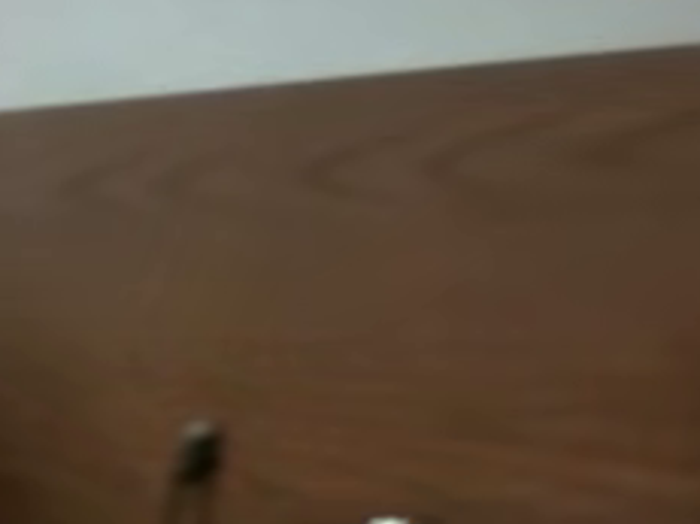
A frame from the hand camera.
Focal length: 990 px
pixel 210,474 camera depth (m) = 0.535
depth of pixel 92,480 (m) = 0.561
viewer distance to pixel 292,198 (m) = 0.668
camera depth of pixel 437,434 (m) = 0.499
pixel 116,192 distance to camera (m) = 0.739
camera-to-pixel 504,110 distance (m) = 0.655
